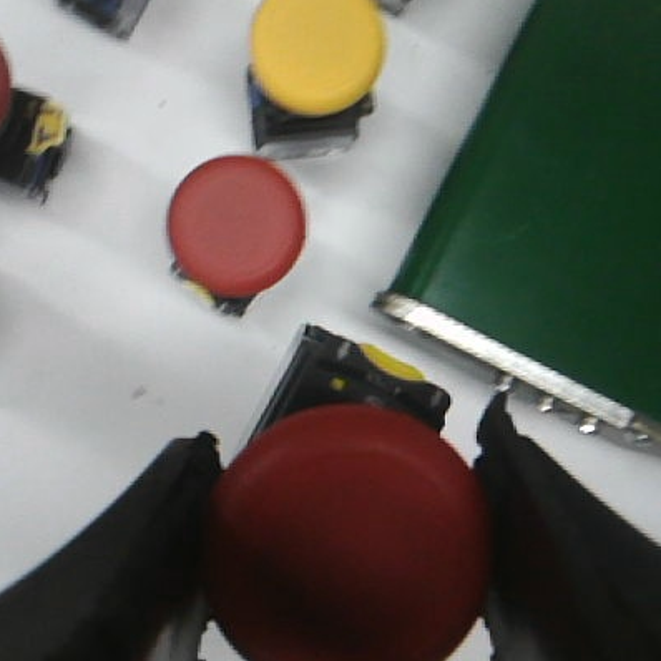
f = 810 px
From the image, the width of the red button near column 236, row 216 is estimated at 4 cm.
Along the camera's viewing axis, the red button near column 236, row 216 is 22 cm out.
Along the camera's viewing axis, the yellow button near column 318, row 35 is 23 cm out.
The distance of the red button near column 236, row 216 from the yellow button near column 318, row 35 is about 6 cm.
